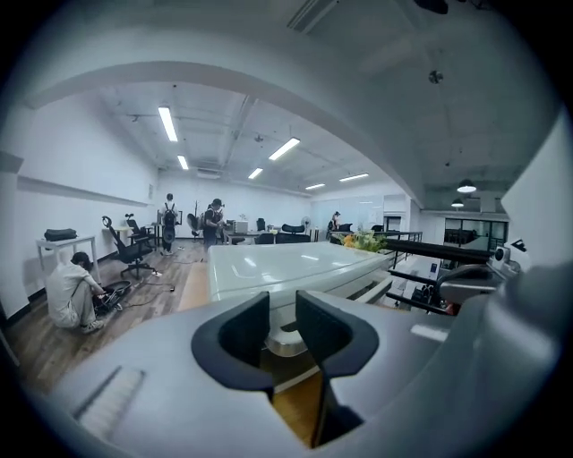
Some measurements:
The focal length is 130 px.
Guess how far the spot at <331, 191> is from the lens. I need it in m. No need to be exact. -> The depth of the spot at <331, 191> is 5.6 metres.
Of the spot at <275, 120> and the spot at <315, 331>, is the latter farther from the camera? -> no
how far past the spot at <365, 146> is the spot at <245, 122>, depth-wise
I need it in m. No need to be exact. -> From the viewpoint, the spot at <245, 122> is farther than the spot at <365, 146> by approximately 1.2 metres.
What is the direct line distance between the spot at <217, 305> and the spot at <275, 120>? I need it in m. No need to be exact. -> A string stretched from the spot at <217, 305> to the spot at <275, 120> would measure 3.8 metres.
